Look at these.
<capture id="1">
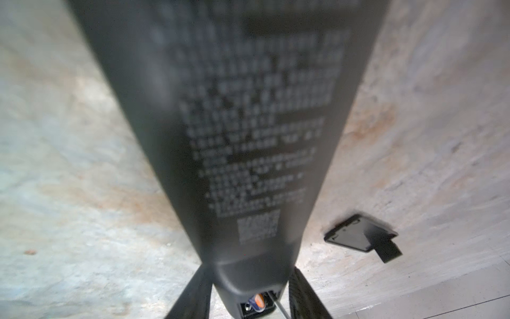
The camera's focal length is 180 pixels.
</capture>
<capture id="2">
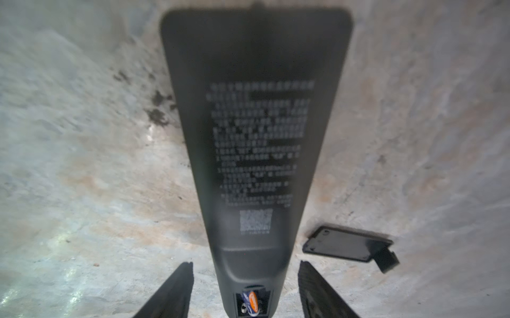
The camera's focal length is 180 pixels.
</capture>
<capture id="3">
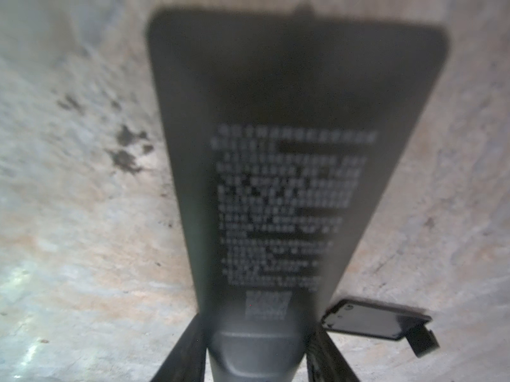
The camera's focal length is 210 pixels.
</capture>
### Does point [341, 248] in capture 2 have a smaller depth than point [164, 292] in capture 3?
No

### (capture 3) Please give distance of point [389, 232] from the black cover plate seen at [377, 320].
Around 2.2 inches

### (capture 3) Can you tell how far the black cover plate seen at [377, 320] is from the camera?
Around 3.9 inches

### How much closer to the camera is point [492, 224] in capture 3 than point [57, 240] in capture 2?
0.9 inches

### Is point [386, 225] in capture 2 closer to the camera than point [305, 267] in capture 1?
Yes

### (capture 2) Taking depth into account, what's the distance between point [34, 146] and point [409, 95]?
Around 5.1 inches

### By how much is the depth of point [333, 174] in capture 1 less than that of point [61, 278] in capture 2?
2.0 inches

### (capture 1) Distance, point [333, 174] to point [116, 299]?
Around 5.5 inches

